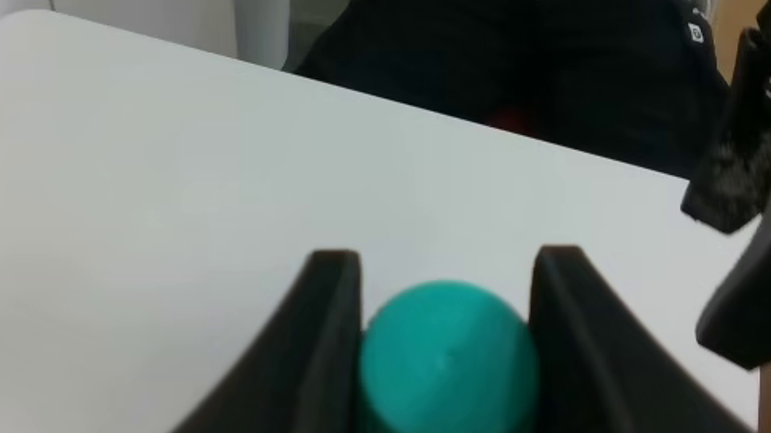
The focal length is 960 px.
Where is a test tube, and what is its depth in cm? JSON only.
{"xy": [448, 378], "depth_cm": 11.0}
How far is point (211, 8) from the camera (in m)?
0.98
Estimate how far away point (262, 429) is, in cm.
8.2
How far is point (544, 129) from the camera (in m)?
0.90
